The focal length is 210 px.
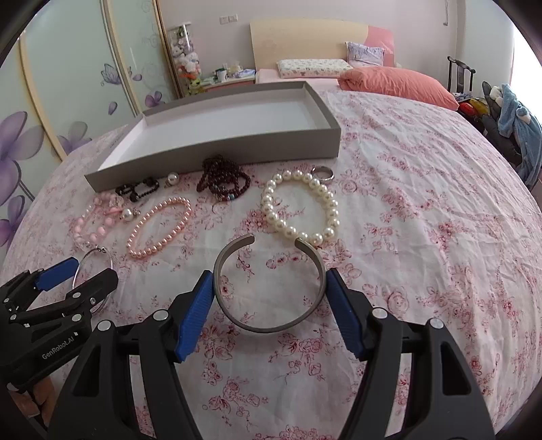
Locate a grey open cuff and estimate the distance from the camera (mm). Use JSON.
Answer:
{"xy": [269, 283], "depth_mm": 128}

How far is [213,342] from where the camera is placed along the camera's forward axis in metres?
0.106

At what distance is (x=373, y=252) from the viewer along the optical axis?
0.133 meters

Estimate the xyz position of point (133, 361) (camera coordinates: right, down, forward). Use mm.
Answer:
(-94, 97, 94)

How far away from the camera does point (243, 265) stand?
138 millimetres

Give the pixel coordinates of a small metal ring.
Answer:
(322, 173)

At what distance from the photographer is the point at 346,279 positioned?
0.408ft

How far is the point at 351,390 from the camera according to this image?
7.9cm

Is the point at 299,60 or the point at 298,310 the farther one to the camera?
the point at 299,60

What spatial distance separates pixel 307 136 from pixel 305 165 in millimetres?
30

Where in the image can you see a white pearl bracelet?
(300, 206)

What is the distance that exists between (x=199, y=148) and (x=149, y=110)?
0.268 m

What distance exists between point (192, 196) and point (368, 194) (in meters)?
0.160

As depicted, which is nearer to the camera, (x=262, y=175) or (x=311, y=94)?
(x=262, y=175)

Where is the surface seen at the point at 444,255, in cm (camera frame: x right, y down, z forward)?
(13.6, 2.8, 12.0)

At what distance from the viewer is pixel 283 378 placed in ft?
0.295

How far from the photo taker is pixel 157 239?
160mm

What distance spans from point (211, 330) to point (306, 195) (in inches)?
4.99

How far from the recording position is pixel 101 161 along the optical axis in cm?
22.9

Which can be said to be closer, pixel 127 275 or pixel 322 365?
pixel 322 365
